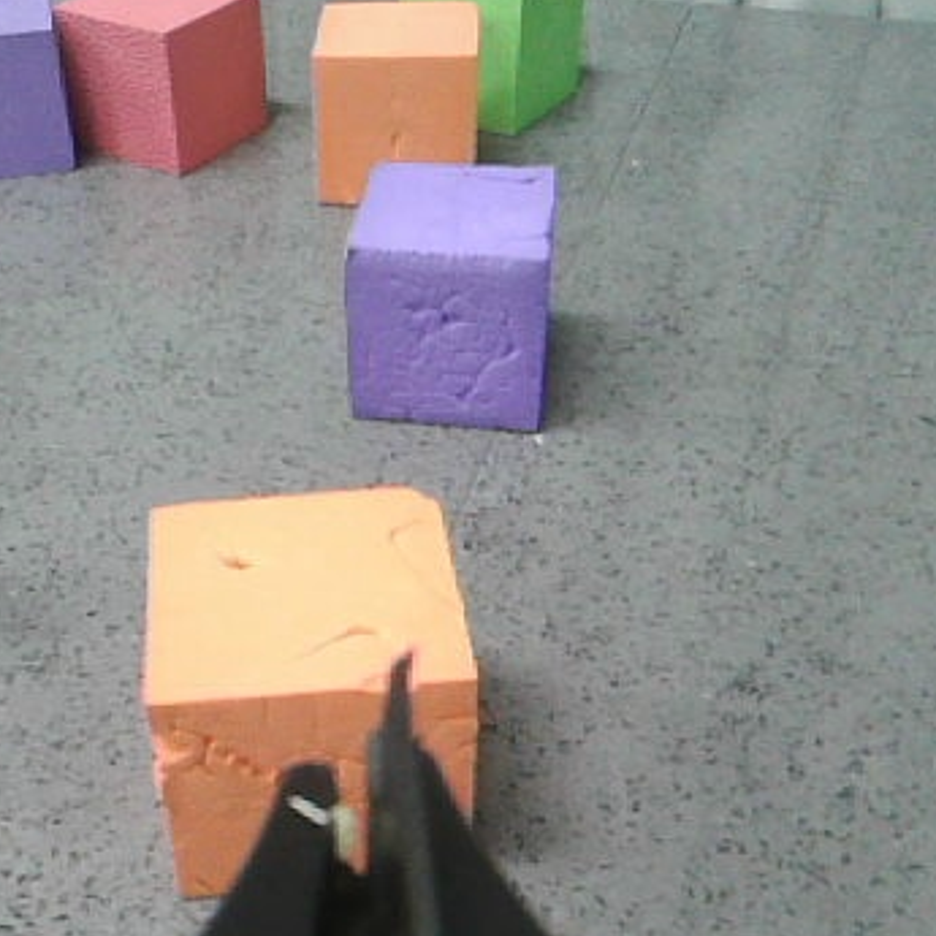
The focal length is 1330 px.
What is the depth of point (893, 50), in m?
0.645
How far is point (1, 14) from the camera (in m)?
0.541
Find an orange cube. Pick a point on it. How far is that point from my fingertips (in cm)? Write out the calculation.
Where the fingertips would meet: pixel (373, 861), depth ≈ 11.7 cm
Orange cube: pixel (288, 600), depth ≈ 26.8 cm
Forward = object depth - fingertip depth = 26.8 - 11.7 = 15.1 cm
Right of the fingertips ≈ -1.3 cm
Down from the fingertips ≈ -1.1 cm
Straight-line distance = sqrt(forward^2 + right^2 + down^2) = sqrt(15.1^2 + (-1.3)^2 + (-1.1)^2) = 15.2 cm
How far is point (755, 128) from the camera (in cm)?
58.0
